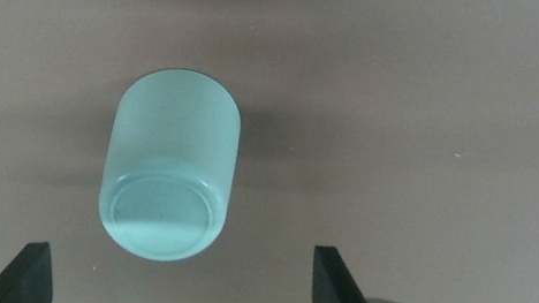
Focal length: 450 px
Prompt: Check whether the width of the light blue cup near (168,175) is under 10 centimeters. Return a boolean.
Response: True

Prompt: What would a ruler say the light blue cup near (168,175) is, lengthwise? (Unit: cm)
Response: 10

